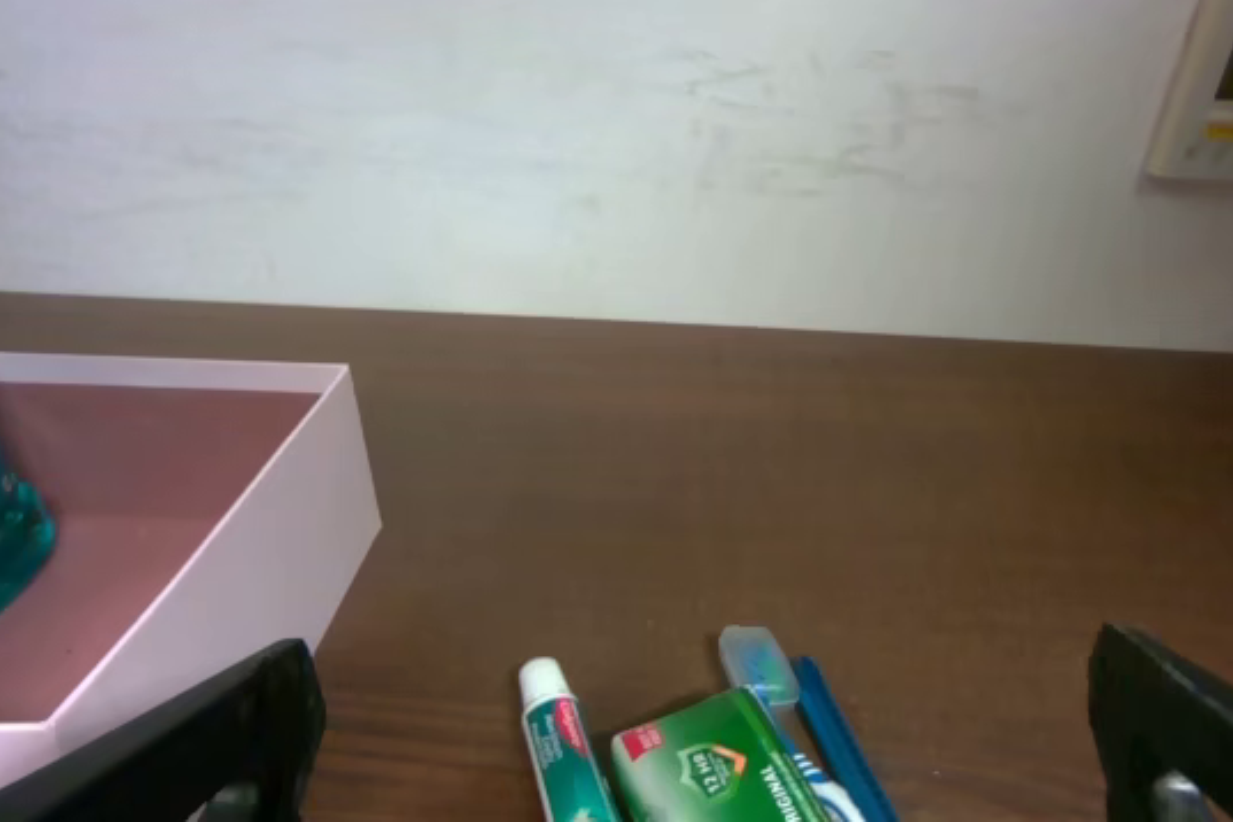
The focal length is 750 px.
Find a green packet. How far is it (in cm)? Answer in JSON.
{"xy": [701, 763], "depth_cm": 24.0}
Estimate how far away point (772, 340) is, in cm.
61.4
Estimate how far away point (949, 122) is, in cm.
54.6
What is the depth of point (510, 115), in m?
0.552
